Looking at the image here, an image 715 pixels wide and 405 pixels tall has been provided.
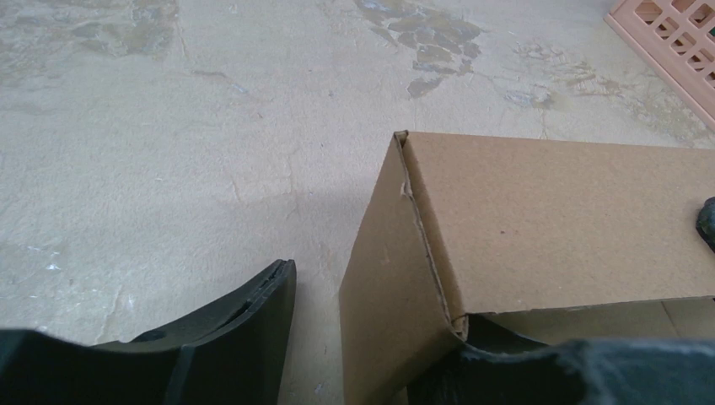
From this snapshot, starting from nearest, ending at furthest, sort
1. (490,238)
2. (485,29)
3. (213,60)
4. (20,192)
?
1. (490,238)
2. (20,192)
3. (213,60)
4. (485,29)

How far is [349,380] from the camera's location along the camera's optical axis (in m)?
0.14

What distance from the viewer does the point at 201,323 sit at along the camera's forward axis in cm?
8.0

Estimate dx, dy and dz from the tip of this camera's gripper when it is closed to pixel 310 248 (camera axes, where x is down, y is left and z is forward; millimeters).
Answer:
(-5, 16, 19)

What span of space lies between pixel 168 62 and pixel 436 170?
0.19m

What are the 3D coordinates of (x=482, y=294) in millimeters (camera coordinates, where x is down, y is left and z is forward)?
(17, -23, 70)

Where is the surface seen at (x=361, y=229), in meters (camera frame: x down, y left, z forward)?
(0.008, 0.001, 0.127)

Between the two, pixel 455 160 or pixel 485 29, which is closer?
pixel 455 160

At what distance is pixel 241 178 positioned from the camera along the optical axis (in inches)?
6.98

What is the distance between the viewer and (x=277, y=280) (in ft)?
0.38

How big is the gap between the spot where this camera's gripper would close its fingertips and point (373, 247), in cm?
4.0

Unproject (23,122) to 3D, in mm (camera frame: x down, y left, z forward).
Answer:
(-38, 156, 165)

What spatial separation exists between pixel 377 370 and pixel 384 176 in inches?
2.21

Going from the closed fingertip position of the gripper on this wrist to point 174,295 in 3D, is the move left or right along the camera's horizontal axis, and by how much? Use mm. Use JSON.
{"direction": "left", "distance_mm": 68}

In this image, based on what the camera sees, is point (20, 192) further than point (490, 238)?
Yes

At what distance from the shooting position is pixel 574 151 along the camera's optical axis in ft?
0.34

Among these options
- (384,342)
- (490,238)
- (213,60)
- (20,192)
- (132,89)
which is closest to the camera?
(490,238)

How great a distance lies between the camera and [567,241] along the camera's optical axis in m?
0.08

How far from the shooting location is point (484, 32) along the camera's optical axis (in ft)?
0.97

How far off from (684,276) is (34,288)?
0.672 ft

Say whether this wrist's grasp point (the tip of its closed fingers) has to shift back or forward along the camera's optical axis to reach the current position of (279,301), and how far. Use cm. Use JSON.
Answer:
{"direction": "back", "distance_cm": 3.3}

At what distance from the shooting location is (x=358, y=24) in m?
0.26

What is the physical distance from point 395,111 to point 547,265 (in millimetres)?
165

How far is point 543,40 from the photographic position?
12.25 inches

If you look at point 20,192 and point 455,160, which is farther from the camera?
point 20,192

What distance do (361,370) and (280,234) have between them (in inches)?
2.86
